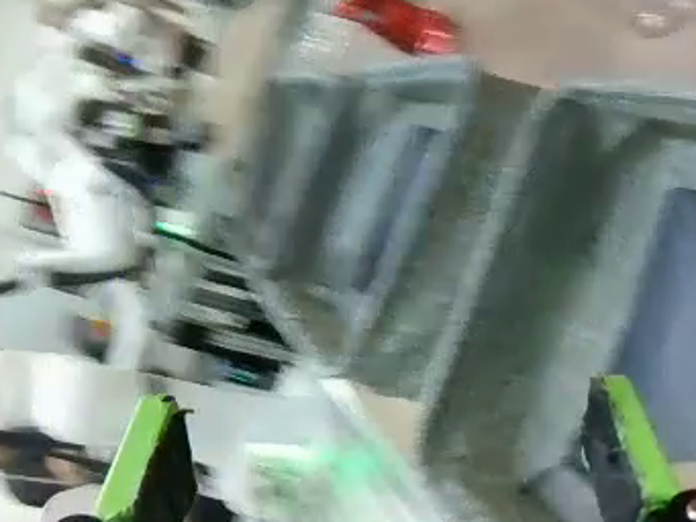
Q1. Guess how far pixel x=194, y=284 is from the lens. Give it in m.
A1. 2.534 m

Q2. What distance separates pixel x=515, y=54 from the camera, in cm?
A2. 58.6 cm

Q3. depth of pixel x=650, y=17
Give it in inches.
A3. 16.8 in

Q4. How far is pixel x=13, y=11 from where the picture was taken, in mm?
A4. 4617 mm

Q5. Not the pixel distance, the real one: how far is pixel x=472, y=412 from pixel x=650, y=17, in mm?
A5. 269 mm

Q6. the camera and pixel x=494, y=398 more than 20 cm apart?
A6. yep

